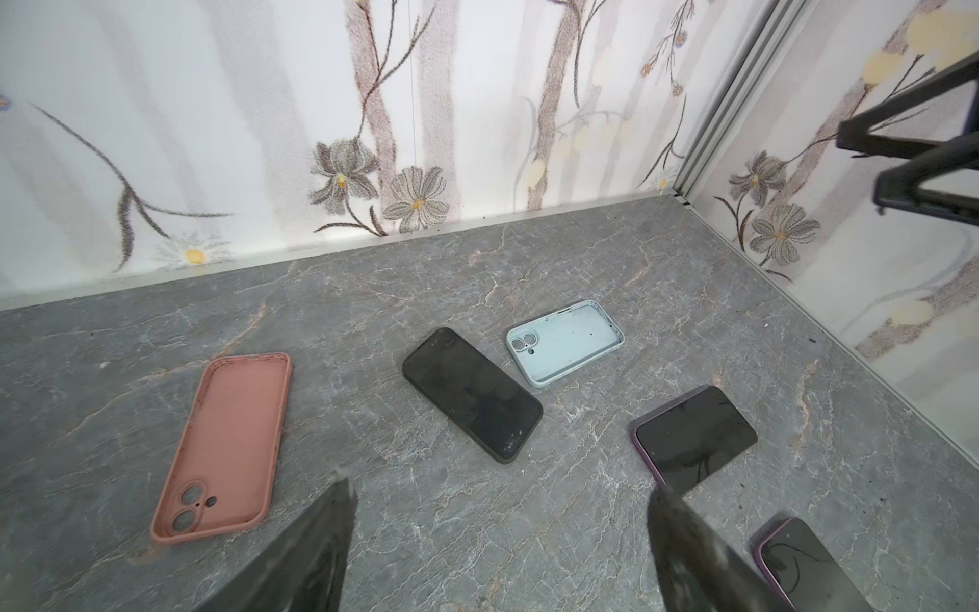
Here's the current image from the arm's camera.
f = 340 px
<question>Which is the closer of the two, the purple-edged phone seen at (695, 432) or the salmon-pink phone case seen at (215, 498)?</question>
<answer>salmon-pink phone case</answer>
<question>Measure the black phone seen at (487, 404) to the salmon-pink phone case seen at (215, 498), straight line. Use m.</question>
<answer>0.238</answer>
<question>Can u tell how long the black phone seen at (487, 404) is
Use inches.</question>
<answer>5.8</answer>
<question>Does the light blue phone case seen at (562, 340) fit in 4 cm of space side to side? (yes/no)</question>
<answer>no</answer>
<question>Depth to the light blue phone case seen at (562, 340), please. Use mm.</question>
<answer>434</answer>
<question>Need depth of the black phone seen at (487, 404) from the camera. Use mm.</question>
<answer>358</answer>
